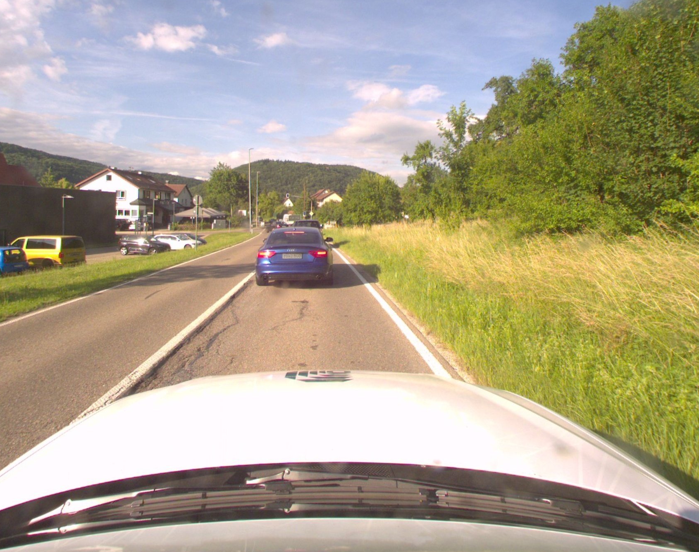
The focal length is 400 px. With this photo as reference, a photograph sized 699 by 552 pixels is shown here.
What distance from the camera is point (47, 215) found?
111ft

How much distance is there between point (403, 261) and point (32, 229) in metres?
35.6

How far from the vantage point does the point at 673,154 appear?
7.97 m

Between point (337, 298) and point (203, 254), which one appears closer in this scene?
point (337, 298)

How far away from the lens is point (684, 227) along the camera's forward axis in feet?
26.9

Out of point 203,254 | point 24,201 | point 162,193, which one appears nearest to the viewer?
point 203,254

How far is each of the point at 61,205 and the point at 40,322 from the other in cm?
3776

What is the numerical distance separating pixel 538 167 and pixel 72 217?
41103mm

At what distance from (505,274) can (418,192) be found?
32656 mm

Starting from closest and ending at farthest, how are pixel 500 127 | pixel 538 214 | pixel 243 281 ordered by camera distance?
pixel 243 281 < pixel 538 214 < pixel 500 127

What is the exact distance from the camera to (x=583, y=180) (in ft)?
35.5

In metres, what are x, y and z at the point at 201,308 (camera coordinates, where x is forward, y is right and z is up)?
(7.03, -2.64, -0.55)

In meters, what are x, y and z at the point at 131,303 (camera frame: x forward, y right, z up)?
(7.30, -4.11, -0.51)

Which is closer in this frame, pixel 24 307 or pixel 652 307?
pixel 652 307

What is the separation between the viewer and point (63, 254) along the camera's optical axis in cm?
2061

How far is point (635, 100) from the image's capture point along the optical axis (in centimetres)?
821

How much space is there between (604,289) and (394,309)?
10.3 feet

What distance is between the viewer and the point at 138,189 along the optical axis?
63236 mm

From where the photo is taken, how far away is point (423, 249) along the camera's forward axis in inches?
518

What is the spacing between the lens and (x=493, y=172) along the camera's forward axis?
110 feet

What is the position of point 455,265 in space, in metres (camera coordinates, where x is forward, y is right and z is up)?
(9.92, 2.47, 0.28)

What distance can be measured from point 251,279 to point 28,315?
501 cm

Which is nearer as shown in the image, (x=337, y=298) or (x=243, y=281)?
(x=337, y=298)
